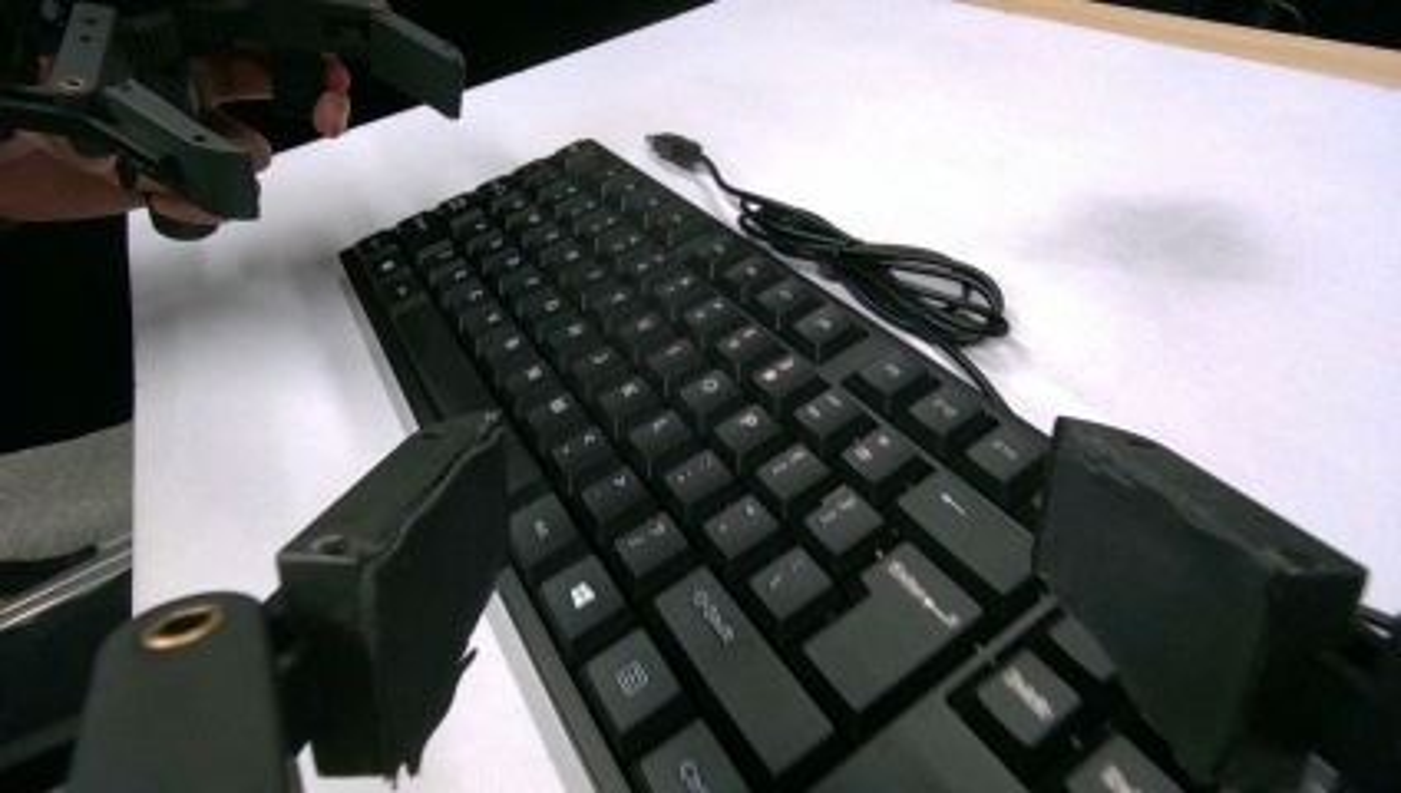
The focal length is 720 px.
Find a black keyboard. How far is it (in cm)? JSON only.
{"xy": [794, 626], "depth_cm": 15.0}
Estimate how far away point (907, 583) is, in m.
0.149
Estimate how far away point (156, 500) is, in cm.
23.7
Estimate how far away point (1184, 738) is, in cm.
7.0
